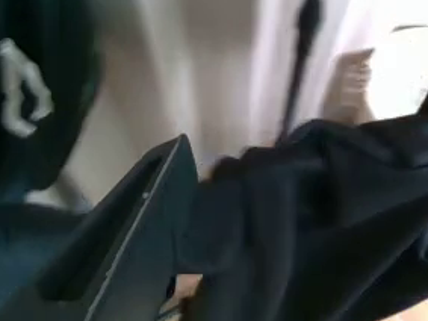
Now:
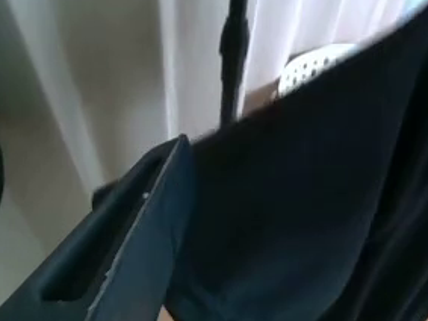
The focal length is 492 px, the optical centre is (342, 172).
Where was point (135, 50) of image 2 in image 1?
[234, 1]
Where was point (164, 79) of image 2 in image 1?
[257, 30]
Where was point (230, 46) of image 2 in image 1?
[303, 22]
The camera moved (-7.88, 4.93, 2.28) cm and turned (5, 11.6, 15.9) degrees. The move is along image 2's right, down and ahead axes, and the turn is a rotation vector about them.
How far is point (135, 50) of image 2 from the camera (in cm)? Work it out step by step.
In image 1: (234, 1)
Lens distortion: small
Corrected for the turn = (234, 1) rotated by (-5, -11.6, -15.9) degrees = (88, 88)
Disparity in x = 88 - 135 = -47 px
Pixels from centre = 88 - 342 = -254 px
Depth = (focal length × move right - pixels from centre × move ahead) / disparity = (492 × (-7.88) - (-254) × 2.28) / (-47) = (-3876.96 - (-579.12)) / (-47) = -3297.84 / (-47) = 70.2 cm
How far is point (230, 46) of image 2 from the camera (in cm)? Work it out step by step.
In image 1: (303, 22)
Lens distortion: small
Corrected for the turn = (303, 22) rotated by (-5, -11.6, -15.9) degrees = (168, 92)
Disparity in x = 168 - 230 = -62 px
Pixels from centre = 168 - 342 = -174 px
Depth = (focal length × move right - pixels from centre × move ahead) / disparity = (492 × (-7.88) - (-174) × 2.28) / (-62) = (-3876.96 - (-396.72)) / (-62) = -3480.24 / (-62) = 56.1 cm
